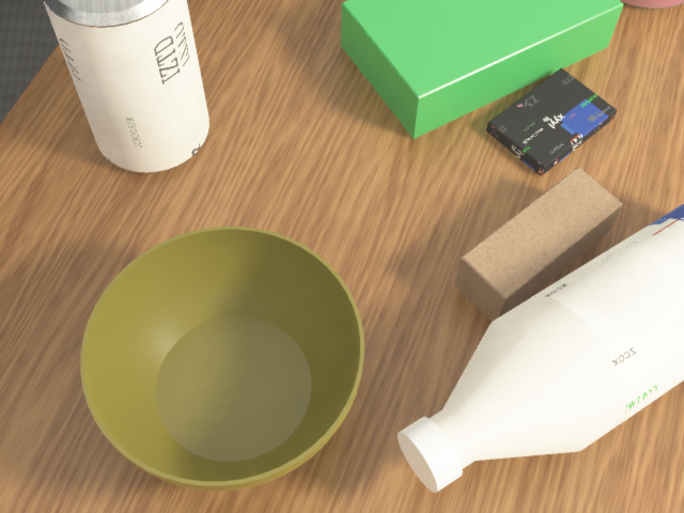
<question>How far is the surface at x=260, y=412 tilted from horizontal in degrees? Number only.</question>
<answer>0</answer>
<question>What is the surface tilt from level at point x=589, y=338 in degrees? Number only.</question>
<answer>5</answer>
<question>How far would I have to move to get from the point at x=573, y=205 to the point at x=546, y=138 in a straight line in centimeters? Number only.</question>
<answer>6.3</answer>
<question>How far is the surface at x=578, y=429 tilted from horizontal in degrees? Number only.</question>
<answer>65</answer>
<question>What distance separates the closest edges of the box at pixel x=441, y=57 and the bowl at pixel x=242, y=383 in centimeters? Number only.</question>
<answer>12.0</answer>
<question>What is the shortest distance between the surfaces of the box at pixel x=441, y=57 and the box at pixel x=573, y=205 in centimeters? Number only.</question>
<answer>7.7</answer>
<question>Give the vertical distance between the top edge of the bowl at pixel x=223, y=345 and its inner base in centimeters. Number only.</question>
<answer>4.7</answer>
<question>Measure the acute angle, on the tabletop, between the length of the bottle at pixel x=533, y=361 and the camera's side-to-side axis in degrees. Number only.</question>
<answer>33</answer>
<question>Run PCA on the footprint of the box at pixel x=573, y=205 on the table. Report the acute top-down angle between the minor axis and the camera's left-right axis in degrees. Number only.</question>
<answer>49</answer>
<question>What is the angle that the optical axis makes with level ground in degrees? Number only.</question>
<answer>60</answer>
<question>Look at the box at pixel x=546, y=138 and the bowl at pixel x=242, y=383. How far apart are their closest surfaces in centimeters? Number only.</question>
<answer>15.2</answer>
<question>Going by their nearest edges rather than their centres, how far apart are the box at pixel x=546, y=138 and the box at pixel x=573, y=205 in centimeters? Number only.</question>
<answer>1.9</answer>
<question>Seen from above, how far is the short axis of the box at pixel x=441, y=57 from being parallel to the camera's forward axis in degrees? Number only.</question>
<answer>30</answer>
